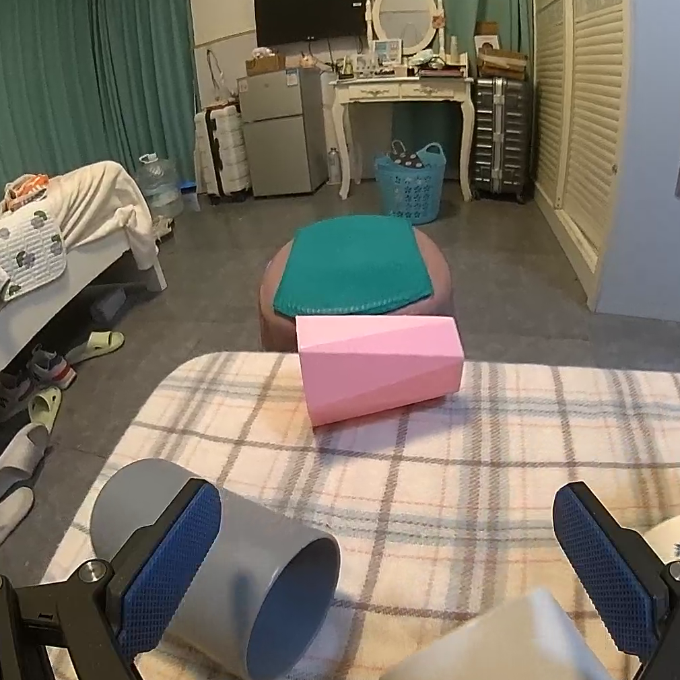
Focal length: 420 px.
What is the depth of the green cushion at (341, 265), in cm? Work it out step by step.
Physical size ≈ 18.6 cm
Edges: (285, 267), (424, 263)
Size in pixels = √((424 − 285)² + (267 − 263)²) = 139 px
Distance = focal length × physical size / size in pixels = 420 × 18.6 / 139 = 56.2 cm
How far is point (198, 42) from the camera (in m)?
2.023
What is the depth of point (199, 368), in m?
0.314
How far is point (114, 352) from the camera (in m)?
1.230
